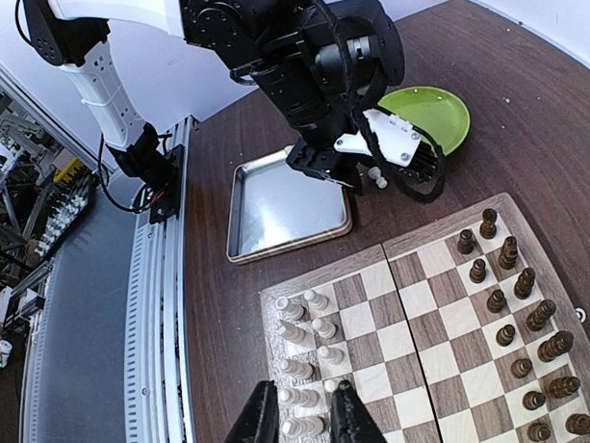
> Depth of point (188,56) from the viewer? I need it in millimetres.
637 mm.
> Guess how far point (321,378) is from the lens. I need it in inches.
10.8 in.
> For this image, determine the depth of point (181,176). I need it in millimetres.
600 mm.
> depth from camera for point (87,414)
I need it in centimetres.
39.5 cm.
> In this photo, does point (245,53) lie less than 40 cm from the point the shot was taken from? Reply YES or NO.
YES.
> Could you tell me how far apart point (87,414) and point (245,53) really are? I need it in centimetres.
56.2 cm.
